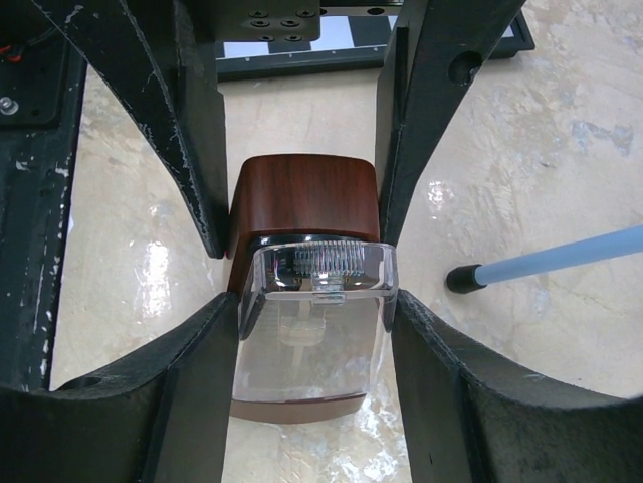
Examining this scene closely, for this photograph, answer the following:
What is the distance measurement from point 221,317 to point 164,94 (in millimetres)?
59

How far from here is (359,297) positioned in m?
0.117

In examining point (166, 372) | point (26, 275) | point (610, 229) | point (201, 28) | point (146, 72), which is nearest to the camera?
point (166, 372)

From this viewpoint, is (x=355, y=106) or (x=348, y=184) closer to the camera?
(x=348, y=184)

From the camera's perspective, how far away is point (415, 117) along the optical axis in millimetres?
115

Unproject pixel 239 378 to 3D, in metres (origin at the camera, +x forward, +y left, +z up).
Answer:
(0.153, 0.029, -0.049)

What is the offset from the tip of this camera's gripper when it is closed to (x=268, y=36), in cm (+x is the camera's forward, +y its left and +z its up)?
(0.5, 1.6, 10.0)

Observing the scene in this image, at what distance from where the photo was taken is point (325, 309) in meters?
0.122

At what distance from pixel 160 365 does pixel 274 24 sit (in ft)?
0.374

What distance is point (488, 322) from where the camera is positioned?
31.4cm

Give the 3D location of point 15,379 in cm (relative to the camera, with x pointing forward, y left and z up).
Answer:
(27.8, 19.9, -9.0)

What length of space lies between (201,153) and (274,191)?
30mm

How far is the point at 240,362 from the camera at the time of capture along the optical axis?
0.149m

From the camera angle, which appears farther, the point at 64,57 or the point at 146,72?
the point at 64,57

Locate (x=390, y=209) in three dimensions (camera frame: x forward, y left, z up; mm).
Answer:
(141, -22, 10)

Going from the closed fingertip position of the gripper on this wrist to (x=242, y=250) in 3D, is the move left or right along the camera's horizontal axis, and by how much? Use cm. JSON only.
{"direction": "left", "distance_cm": 1.9}

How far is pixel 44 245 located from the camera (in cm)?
31.1

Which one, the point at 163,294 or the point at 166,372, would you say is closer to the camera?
the point at 166,372

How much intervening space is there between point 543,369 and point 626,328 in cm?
7.5

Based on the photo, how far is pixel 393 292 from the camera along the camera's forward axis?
12.0cm

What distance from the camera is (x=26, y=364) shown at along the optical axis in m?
0.282

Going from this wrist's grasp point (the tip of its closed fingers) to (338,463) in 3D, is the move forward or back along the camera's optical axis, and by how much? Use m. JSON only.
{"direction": "forward", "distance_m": 0.129}

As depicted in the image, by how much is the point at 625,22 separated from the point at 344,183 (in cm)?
46.1

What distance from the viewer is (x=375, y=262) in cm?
11.6

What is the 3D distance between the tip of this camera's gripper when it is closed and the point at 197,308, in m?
0.179

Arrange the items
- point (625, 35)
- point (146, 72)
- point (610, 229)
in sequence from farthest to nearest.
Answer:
point (625, 35)
point (610, 229)
point (146, 72)

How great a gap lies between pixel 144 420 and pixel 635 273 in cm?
38.1
